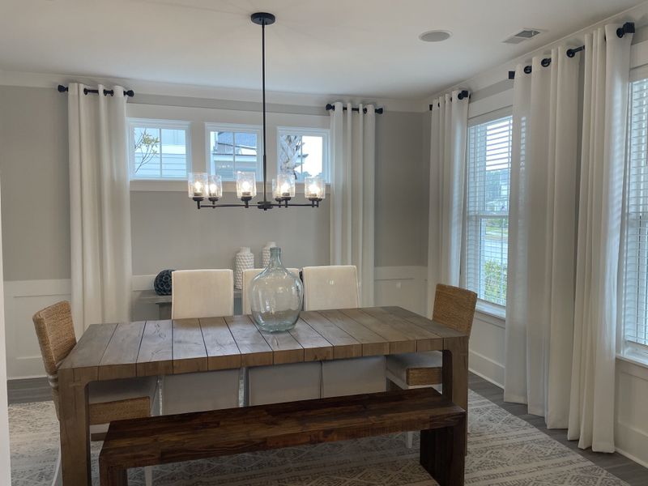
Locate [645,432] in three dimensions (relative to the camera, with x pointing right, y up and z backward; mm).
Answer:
(1876, -1102, -2898)

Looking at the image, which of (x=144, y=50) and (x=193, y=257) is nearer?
(x=144, y=50)

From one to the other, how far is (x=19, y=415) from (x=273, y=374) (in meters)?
2.03

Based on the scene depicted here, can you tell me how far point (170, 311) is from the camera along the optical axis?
173 inches

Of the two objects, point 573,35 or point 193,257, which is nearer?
point 573,35

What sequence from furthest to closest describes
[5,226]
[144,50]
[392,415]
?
[5,226]
[144,50]
[392,415]

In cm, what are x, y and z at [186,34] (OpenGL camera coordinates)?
(-90, 137, -327)

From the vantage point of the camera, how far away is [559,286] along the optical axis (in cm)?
335

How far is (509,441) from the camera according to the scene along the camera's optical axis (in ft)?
10.4

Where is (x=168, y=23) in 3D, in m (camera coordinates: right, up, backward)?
(-0.96, 1.36, -3.07)

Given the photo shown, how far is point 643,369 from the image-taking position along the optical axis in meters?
2.88

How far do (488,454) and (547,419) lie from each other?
67cm

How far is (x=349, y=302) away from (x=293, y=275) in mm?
1017

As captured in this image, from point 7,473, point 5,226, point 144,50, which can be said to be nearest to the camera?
point 7,473

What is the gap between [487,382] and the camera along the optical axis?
14.0ft

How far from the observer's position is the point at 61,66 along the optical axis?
402 centimetres

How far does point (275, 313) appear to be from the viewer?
2852mm

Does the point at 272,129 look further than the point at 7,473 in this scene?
Yes

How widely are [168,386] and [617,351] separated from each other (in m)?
2.68

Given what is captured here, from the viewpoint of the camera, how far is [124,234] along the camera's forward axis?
4441mm

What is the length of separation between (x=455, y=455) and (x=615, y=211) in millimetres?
1701

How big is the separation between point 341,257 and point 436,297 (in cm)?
170

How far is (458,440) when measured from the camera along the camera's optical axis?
2537mm
